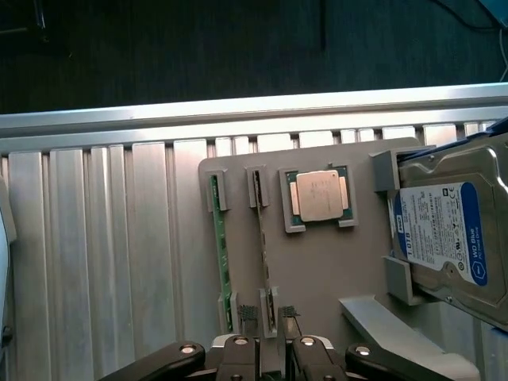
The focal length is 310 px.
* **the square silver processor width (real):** 1.5 inches.
